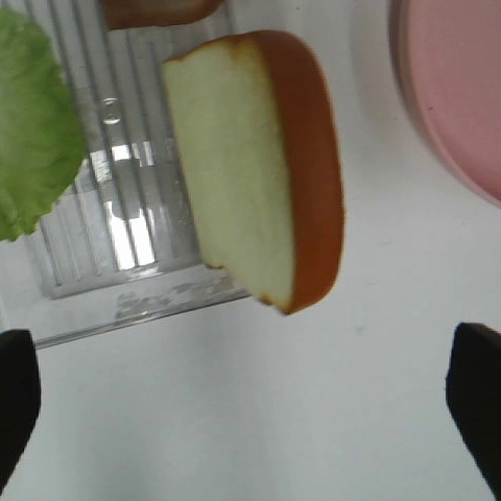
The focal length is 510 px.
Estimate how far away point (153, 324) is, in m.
0.30
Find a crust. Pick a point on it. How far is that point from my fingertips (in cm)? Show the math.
Where the fingertips would meet: at (242, 363), depth ~ 12.1 cm
Crust: at (297, 77), depth ~ 16.0 cm
Ahead = object depth - fingertip depth = 16.0 - 12.1 = 3.9 cm
Right of the fingertips ~ 1.7 cm
Down from the fingertips ~ -7.8 cm
Distance = sqrt(ahead**2 + right**2 + down**2) = sqrt(3.9**2 + 1.7**2 + (-7.8)**2) = 8.9 cm
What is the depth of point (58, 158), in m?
0.27
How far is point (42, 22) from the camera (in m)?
0.26
